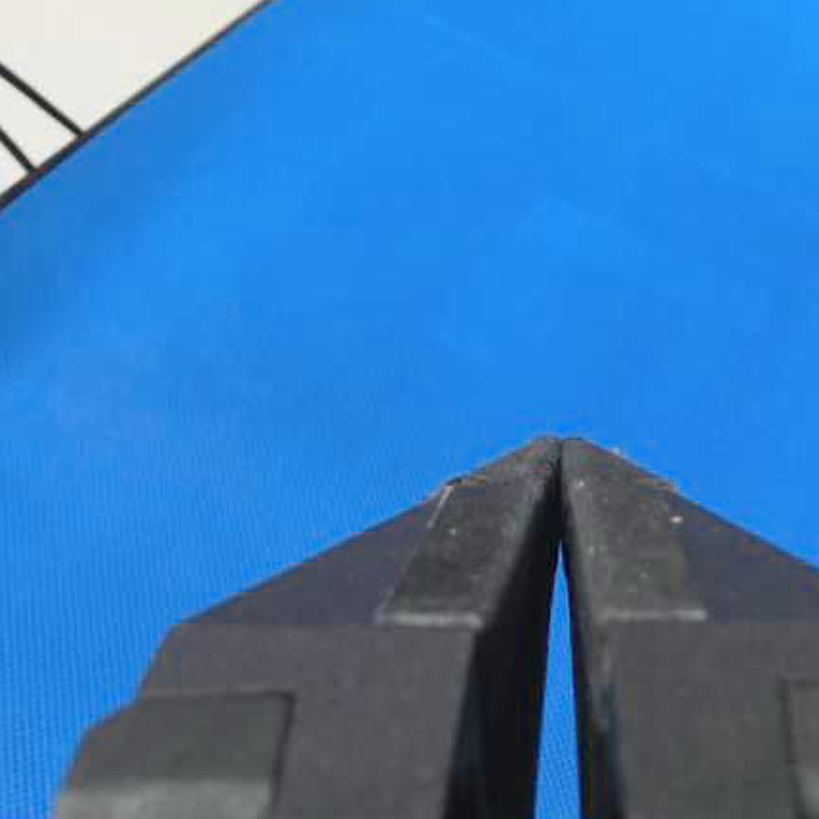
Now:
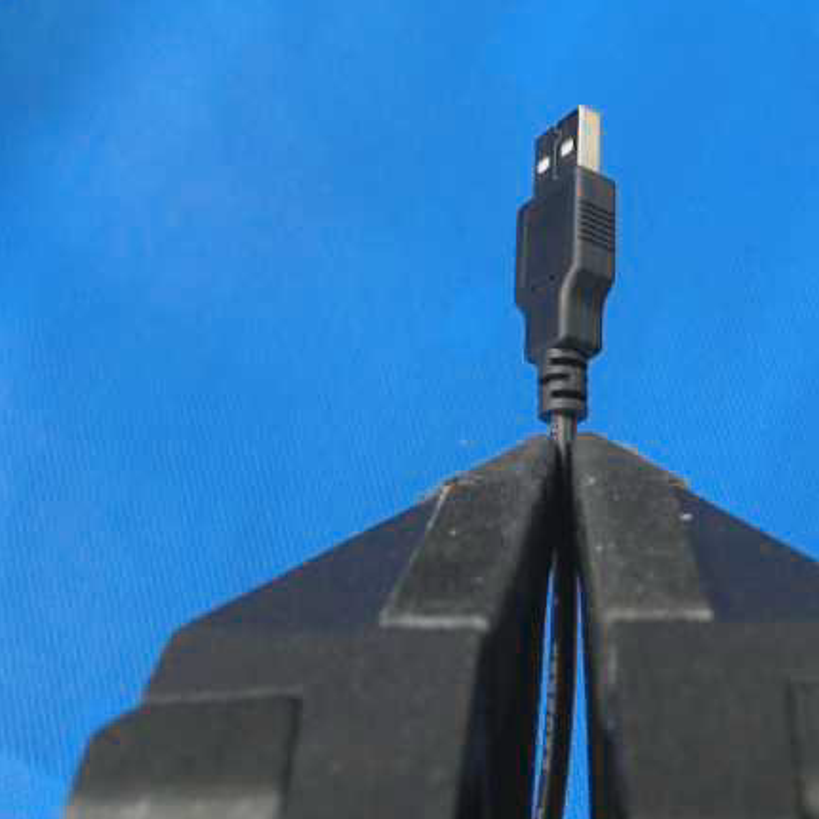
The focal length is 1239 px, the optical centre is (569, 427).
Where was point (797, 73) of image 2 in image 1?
[722, 358]
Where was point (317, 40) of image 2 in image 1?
[269, 295]
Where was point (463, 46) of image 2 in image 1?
[409, 311]
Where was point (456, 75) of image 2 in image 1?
[400, 334]
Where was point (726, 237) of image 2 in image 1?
hidden
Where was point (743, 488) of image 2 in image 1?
hidden
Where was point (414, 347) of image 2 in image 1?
hidden
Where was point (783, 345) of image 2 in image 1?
hidden
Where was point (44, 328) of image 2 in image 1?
out of view
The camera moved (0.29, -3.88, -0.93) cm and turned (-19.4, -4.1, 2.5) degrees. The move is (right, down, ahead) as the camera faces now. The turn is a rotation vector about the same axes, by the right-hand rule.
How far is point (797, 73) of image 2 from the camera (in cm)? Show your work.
In image 1: (722, 358)
Lens distortion: small
Corrected for the turn = (722, 358) rotated by (19.4, 4.1, -2.5) degrees = (817, -102)
Parallax in y = -102 - 73 = -175 px
Pixels from centre = -102 - 427 = -529 px
Depth = (focal length * move down - pixels from centre * move ahead) / parallax = (1239 * (-3.88) - (-529) * (-0.93)) / (-175) = (-4807.32 - 491.97) / (-175) = -5299.29 / (-175) = 30.3 cm
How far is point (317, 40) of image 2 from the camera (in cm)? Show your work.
In image 1: (269, 295)
Lens distortion: small
Corrected for the turn = (269, 295) rotated by (19.4, 4.1, -2.5) degrees = (322, -144)
Parallax in y = -144 - 40 = -184 px
Pixels from centre = -144 - 427 = -571 px
Depth = (focal length * move down - pixels from centre * move ahead) / parallax = (1239 * (-3.88) - (-571) * (-0.93)) / (-184) = (-4807.32 - 531.03) / (-184) = -5338.35 / (-184) = 29.0 cm
